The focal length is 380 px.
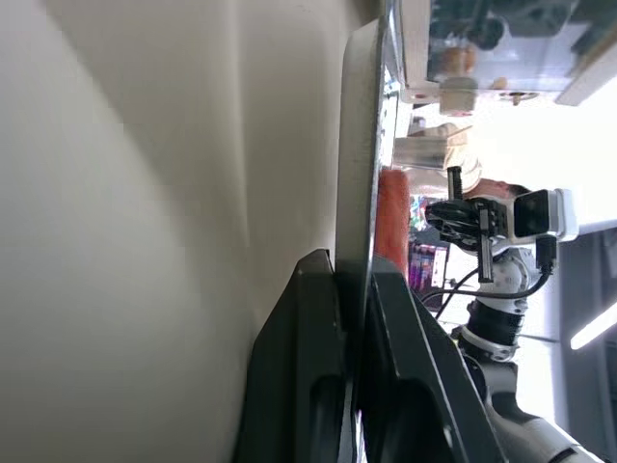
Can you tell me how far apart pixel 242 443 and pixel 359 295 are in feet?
0.099

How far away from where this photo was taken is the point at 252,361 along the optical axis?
0.208 ft

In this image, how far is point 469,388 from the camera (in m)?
0.060

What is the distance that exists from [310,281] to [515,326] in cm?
39.1

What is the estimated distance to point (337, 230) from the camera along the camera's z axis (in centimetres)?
7.2

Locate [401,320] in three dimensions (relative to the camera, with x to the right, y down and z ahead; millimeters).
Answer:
(16, 15, 64)

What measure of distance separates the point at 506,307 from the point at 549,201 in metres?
0.123

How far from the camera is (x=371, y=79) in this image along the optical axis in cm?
6.4

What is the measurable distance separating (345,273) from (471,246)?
1.073ft

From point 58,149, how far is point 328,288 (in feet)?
0.155

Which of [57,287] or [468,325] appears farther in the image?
[468,325]

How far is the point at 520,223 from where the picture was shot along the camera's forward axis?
328 millimetres

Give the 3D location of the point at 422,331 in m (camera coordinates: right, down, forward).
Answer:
(0.019, 0.016, 0.063)

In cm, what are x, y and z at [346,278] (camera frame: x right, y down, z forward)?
(0.7, 0.8, 7.0)

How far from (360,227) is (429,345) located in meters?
0.023

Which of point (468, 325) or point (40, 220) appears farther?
point (468, 325)

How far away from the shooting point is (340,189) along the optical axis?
0.230ft

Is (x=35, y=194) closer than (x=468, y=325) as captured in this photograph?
Yes

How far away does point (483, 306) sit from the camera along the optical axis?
1.289 feet

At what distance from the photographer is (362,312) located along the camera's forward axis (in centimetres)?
6.8

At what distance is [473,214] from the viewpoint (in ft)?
1.117
